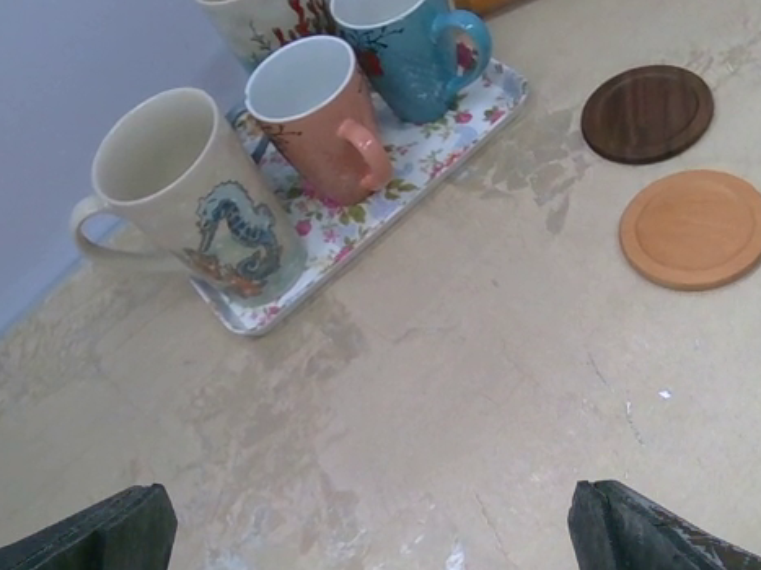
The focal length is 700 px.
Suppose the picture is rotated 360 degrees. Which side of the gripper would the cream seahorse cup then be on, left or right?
left
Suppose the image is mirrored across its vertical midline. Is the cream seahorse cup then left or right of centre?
right
